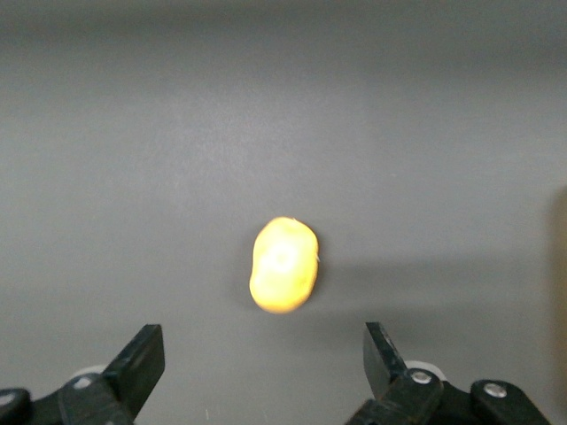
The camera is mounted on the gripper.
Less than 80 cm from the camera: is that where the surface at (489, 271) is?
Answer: Yes.
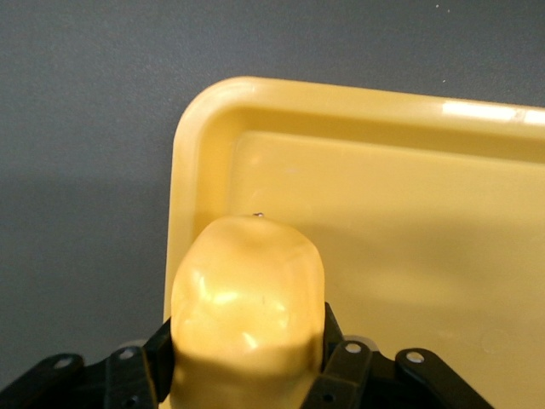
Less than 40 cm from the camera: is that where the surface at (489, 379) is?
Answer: Yes.
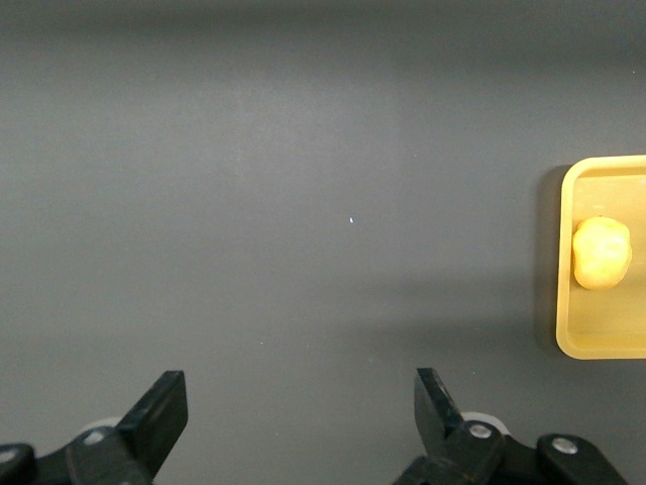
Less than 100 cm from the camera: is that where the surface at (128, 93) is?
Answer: Yes.
